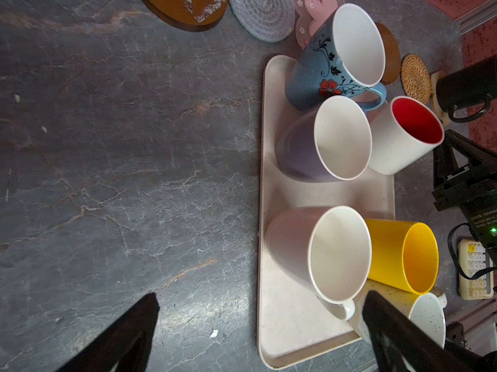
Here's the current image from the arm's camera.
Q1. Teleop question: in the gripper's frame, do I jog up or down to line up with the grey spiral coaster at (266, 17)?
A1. Up

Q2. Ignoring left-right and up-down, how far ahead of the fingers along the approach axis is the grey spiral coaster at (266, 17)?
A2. About 29.5 centimetres

